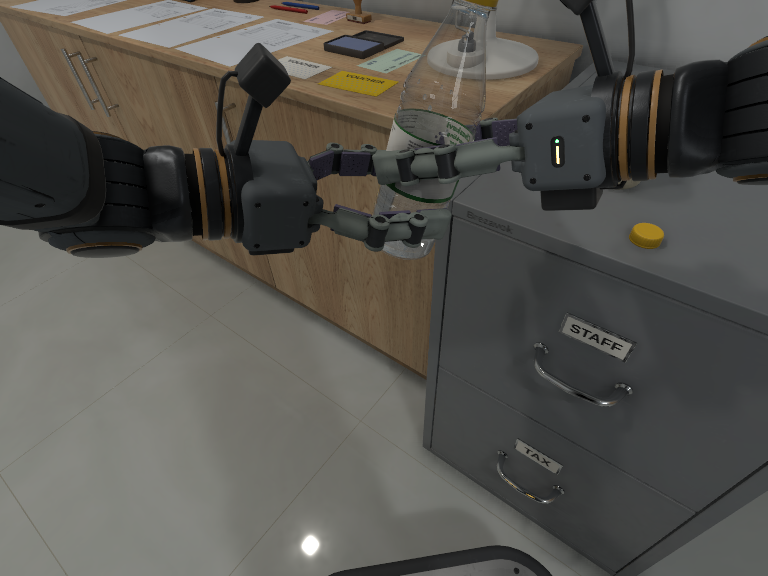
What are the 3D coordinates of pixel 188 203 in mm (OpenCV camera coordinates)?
(-123, -53, 273)

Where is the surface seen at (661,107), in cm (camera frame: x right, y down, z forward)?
(15.3, -9.9, 23.9)

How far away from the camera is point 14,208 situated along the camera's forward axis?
199 millimetres

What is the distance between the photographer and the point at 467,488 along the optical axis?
0.981 m

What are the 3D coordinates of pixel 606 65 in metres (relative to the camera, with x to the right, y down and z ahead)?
(0.131, -0.131, 0.256)

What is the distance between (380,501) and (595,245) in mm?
757

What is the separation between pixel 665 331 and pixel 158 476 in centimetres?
107.9

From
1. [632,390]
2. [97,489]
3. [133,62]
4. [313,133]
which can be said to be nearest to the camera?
[632,390]

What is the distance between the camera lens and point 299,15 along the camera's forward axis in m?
1.149

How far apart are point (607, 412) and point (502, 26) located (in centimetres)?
86.0

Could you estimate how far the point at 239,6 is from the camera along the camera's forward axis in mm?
1245

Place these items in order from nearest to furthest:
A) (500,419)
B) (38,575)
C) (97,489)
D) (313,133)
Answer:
1. (500,419)
2. (313,133)
3. (38,575)
4. (97,489)

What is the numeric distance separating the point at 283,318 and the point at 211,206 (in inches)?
43.86

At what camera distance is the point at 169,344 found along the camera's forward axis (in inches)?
51.45

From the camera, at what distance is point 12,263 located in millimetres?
1605

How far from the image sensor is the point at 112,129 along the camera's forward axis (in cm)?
142.5

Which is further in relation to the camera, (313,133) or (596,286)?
(313,133)

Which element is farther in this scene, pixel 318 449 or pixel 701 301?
pixel 318 449

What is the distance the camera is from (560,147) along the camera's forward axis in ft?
0.855

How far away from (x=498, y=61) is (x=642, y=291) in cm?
52.3

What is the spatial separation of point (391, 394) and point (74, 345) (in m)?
0.978

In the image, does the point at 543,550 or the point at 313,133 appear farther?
the point at 543,550

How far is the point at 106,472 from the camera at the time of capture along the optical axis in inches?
40.75
